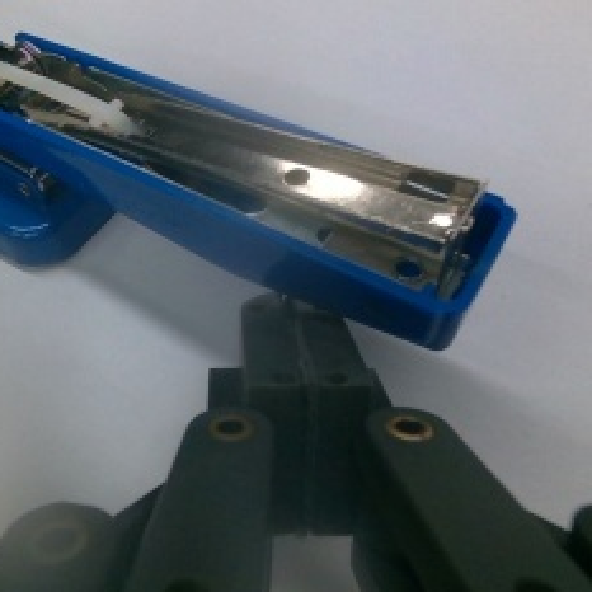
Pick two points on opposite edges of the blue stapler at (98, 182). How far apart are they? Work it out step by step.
True size ≈ 4.2 cm
Edge pixels: (77, 248), (136, 72)
Size in pixels = √((136 - 77)² + (248 - 72)²) = 186 px
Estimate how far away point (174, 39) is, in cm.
17.5
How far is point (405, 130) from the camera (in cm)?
15.0
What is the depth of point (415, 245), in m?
0.083
